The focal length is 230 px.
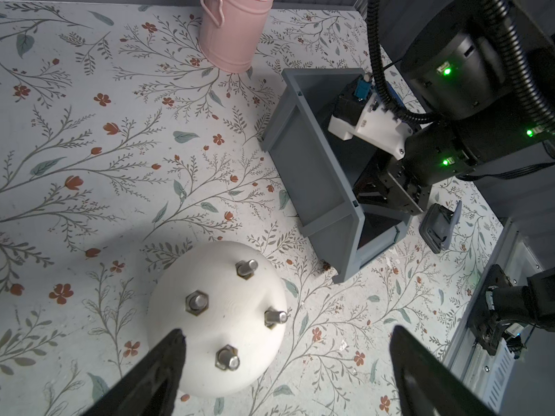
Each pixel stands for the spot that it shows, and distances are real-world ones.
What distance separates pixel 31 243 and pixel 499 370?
0.720m

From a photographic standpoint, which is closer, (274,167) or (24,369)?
(24,369)

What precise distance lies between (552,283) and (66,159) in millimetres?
732

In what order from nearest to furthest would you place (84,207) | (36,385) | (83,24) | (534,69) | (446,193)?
(534,69)
(36,385)
(84,207)
(83,24)
(446,193)

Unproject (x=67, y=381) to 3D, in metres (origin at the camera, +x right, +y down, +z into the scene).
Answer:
(-0.179, 0.139, 0.204)

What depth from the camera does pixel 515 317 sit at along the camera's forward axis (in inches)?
16.63

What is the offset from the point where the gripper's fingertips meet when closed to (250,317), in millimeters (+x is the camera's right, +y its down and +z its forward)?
(-22, 23, 73)

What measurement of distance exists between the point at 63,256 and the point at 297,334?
0.264 metres

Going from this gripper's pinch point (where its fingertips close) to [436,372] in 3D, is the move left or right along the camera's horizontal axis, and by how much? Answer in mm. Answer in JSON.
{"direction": "right", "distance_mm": 45}

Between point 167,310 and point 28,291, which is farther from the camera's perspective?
point 28,291

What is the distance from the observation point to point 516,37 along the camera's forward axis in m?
0.140

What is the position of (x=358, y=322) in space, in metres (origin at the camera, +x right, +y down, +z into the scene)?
(0.120, 0.157, 0.339)

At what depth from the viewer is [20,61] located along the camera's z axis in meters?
0.272

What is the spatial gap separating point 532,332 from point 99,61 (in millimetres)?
931

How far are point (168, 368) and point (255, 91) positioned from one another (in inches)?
15.96

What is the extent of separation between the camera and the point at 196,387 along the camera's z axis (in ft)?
0.532

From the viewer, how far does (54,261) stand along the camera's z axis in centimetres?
22.7

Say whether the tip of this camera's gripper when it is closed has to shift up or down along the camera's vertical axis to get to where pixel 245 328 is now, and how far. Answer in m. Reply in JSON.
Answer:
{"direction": "down", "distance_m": 0.029}

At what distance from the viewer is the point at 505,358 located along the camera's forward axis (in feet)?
1.439

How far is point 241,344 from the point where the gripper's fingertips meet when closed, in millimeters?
81

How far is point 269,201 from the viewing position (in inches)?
13.60

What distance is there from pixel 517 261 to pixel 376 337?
53.8cm

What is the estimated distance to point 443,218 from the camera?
1.606 ft

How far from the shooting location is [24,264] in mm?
218

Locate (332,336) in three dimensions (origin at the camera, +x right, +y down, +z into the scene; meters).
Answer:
(0.076, 0.164, 0.315)

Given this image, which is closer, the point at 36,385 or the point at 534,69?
the point at 534,69

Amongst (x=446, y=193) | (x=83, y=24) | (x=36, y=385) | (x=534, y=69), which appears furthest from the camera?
(x=446, y=193)
